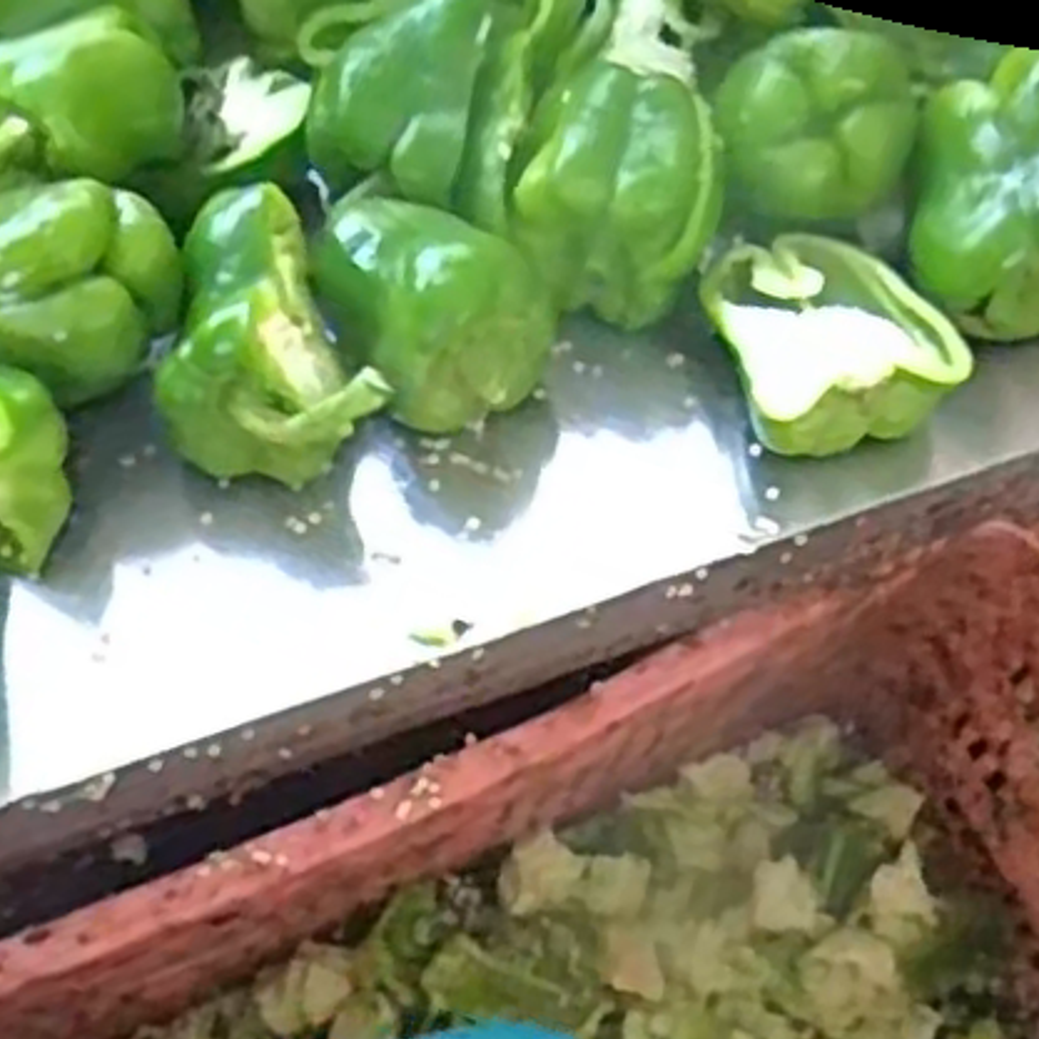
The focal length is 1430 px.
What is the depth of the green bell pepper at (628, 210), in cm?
53.9
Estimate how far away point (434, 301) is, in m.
0.487
